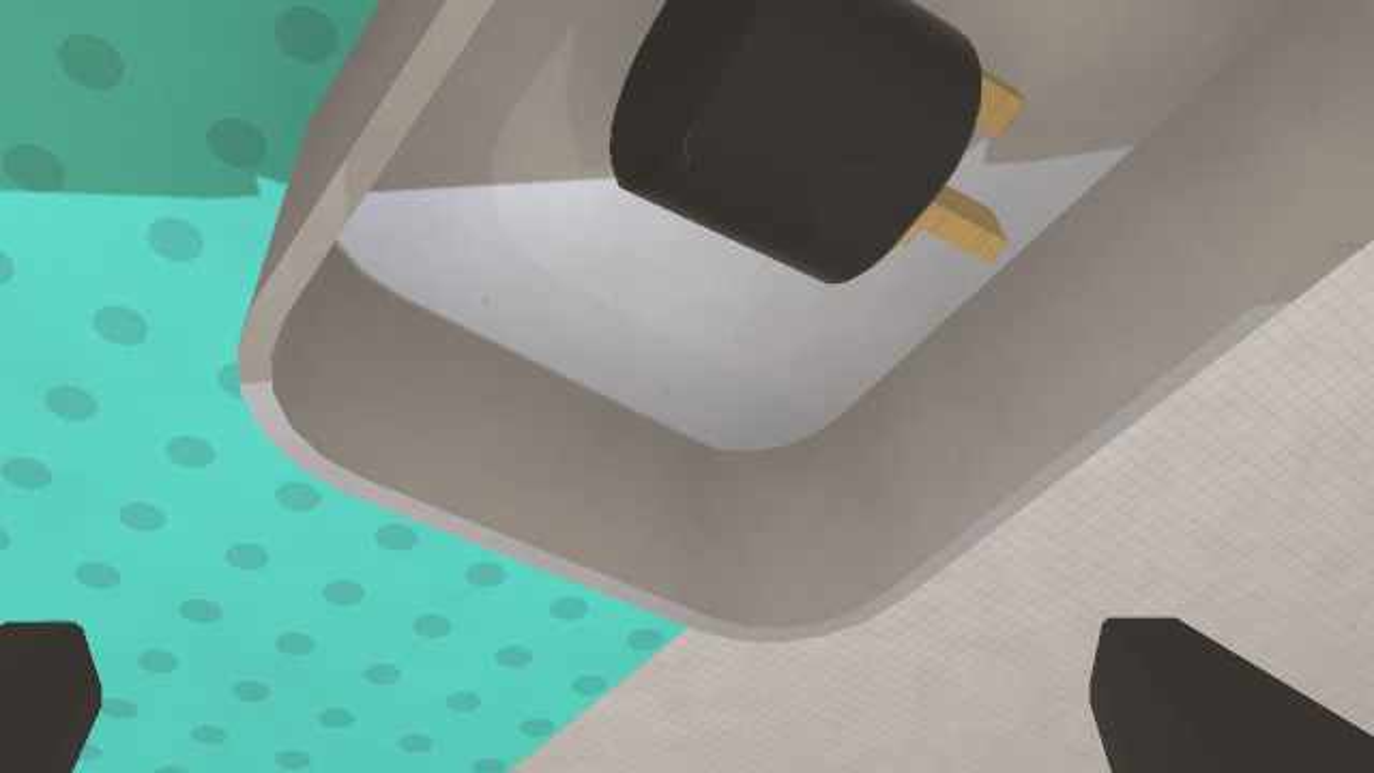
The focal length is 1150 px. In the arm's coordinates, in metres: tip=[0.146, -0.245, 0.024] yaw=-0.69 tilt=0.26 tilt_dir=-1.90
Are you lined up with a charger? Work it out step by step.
Charger: pixel (810, 127)
Where the gripper would land: (575, 175)
Gap right in the picture ~ 0.029 m
Gap up in the picture ~ 0.024 m
Picture right, in the arm's axes = (cos(yaw), sin(yaw)) = (cos(-0.69), sin(-0.69)) = (0.771, -0.637)
Picture up, in the arm's axes = (-sin(yaw), cos(yaw)) = (0.637, 0.771)
Move = gap right * picture right + gap up * picture up = 0.029 * (0.771, -0.637) + 0.024 * (0.637, 0.771) = (0.038, 0.000) m
Goal = tip + move = (0.146, -0.245) + (0.038, 0.000) = (0.184, -0.245) m
Length of the move = sqrt(0.038**2 + 0.000**2) = 0.038 m
Lined up (within 0.02 m)? 0.038 >= 0.02, so no
